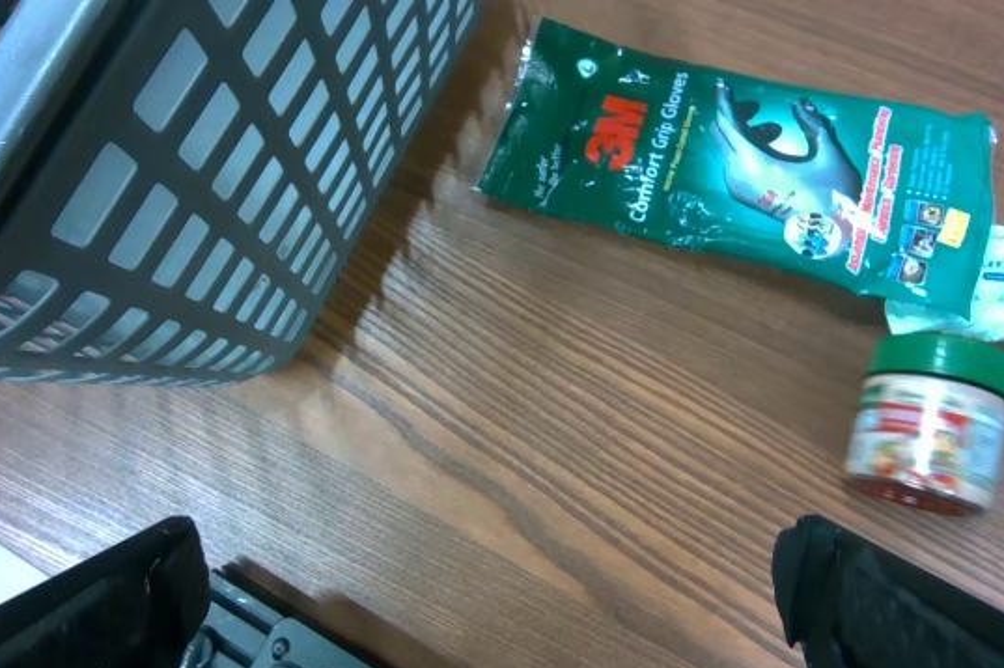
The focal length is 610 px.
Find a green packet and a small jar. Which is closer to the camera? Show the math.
Green packet: at (820, 183), depth ≈ 36.7 cm
Small jar: at (939, 383), depth ≈ 30.6 cm
Comparison: 30.6 < 36.7
Closer to the camera: small jar
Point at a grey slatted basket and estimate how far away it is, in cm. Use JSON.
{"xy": [176, 206], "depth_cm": 18.6}
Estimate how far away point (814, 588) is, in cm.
9.1
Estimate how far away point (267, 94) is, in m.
0.20
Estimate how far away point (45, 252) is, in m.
0.15
